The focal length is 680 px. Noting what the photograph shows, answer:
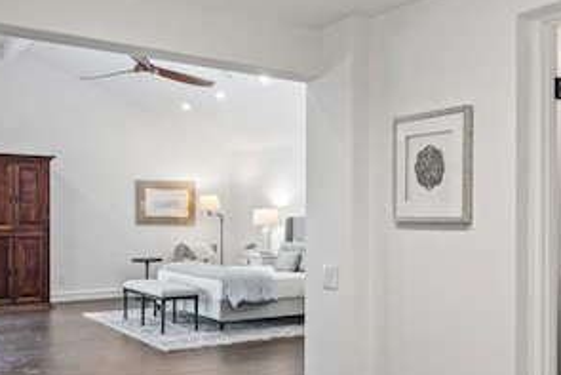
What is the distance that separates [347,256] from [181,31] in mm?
1348

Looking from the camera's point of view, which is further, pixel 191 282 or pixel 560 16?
pixel 191 282

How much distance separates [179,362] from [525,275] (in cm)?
411

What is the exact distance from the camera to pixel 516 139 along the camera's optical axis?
2678 mm

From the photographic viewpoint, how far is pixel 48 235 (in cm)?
1001

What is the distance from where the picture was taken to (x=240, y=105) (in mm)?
10253

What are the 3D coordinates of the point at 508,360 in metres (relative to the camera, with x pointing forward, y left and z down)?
(2.64, -0.94, 0.71)

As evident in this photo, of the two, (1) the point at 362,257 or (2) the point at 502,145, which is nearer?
(2) the point at 502,145

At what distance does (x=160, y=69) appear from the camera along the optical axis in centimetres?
739

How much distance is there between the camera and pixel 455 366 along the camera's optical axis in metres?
2.91

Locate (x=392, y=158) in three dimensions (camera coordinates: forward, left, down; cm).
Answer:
(335, -56, -14)

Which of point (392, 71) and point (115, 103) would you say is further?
point (115, 103)

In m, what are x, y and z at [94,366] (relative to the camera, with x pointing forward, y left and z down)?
(5.99, 1.59, 1.56)

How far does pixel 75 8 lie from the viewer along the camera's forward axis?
3.09 m

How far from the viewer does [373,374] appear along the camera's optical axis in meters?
3.41

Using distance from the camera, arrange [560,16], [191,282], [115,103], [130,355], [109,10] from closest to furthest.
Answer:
1. [560,16]
2. [109,10]
3. [130,355]
4. [191,282]
5. [115,103]

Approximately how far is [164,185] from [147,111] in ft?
4.06

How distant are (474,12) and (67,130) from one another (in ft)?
29.3

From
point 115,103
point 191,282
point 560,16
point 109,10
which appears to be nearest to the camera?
point 560,16

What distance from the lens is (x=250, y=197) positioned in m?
12.1

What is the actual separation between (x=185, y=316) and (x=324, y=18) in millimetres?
5927

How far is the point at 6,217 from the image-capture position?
32.2 feet

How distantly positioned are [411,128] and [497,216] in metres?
0.68
